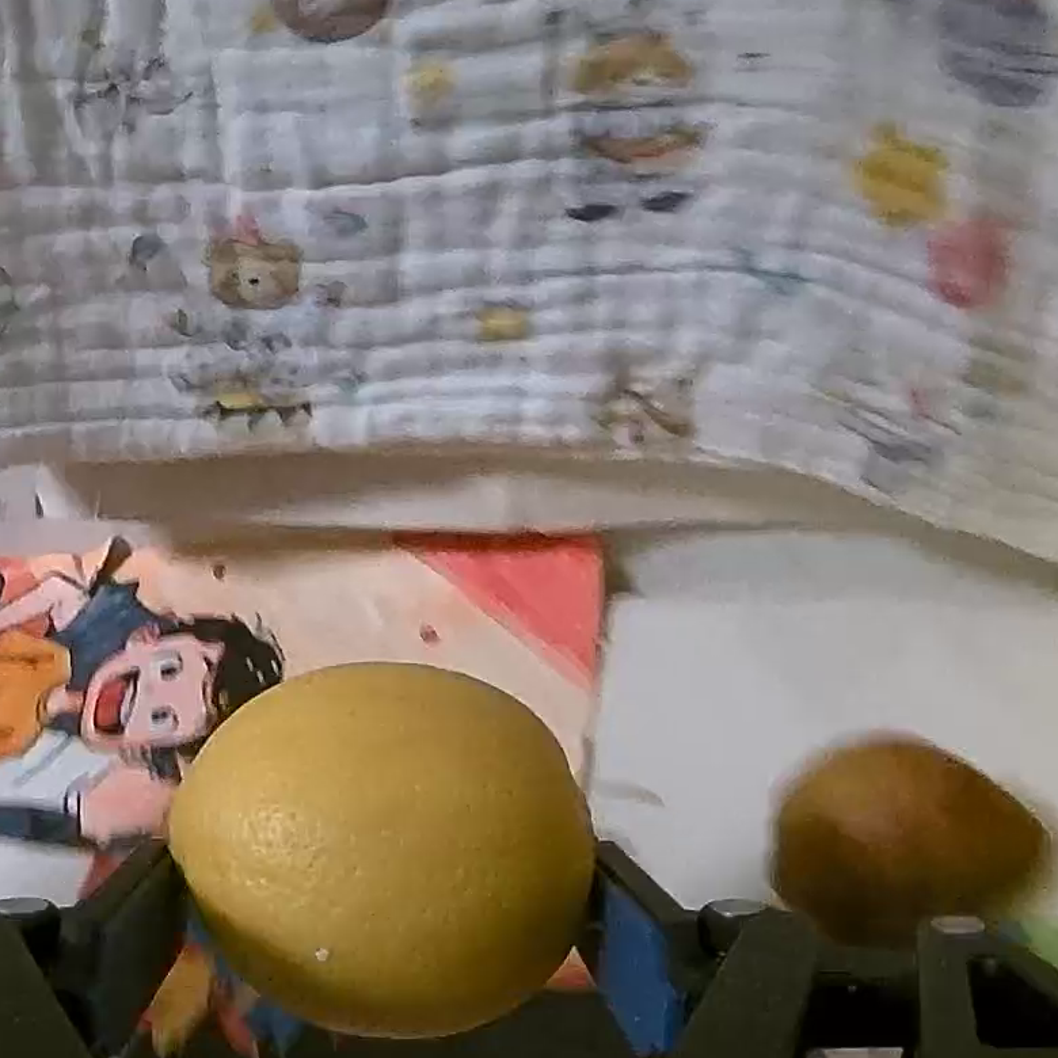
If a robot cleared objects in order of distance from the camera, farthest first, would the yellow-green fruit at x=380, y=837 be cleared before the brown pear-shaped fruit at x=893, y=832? no
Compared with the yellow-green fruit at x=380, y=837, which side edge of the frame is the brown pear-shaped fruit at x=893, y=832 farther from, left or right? left
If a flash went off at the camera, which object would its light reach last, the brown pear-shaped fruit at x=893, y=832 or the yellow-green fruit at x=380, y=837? the brown pear-shaped fruit
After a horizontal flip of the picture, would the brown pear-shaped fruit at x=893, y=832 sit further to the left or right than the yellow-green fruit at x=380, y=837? left
